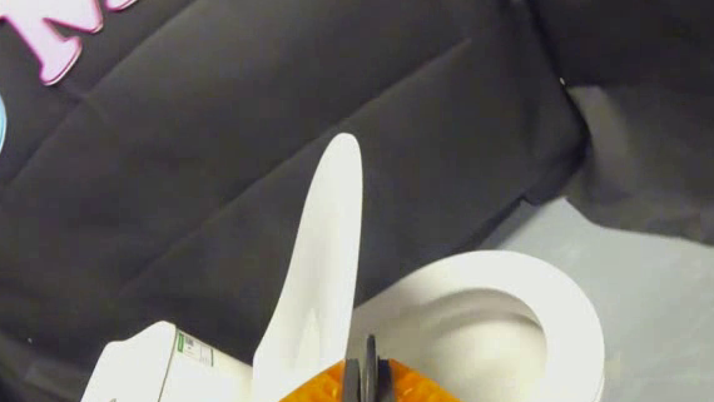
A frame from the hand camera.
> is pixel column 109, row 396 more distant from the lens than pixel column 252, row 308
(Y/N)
N
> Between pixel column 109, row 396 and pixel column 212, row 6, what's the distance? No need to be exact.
27 inches
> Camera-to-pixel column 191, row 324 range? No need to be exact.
33 inches
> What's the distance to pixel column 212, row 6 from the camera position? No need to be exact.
23 inches
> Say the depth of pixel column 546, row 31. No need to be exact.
28 inches
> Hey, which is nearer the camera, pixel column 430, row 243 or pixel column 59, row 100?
pixel column 59, row 100
